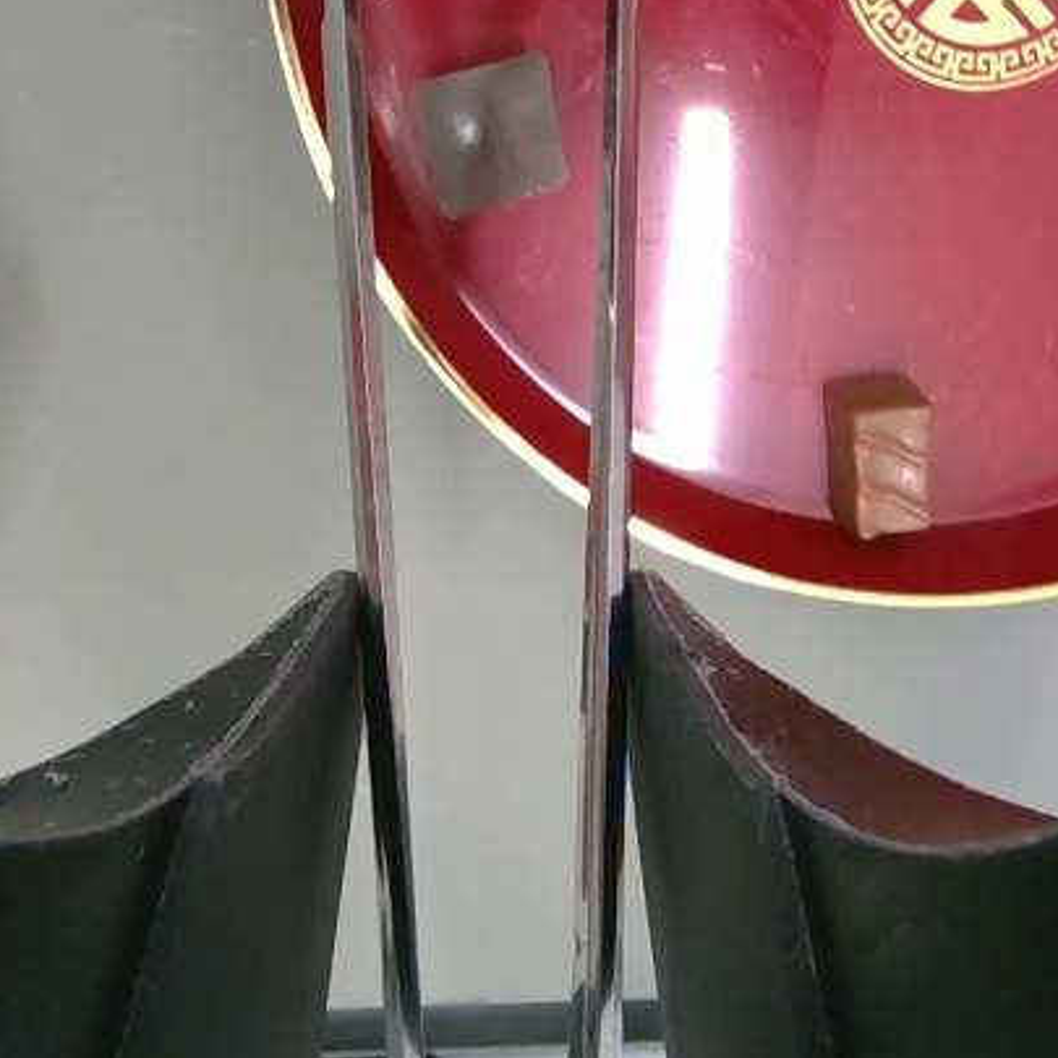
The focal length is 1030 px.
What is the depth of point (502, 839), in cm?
29.3
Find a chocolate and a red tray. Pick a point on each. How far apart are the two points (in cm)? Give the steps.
Chocolate: at (876, 414), depth ≈ 23.6 cm
Red tray: at (933, 113), depth ≈ 22.7 cm
Difference in the image plane ≈ 6.8 cm
Depth difference = 23.6 - 22.7 = 0.9 cm
Straight-line distance = sqrt(difference in the image plane^2 + depth difference^2) = sqrt(6.8^2 + 0.9^2) = 6.9 cm
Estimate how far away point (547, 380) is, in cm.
24.0
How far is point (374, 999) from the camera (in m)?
0.313
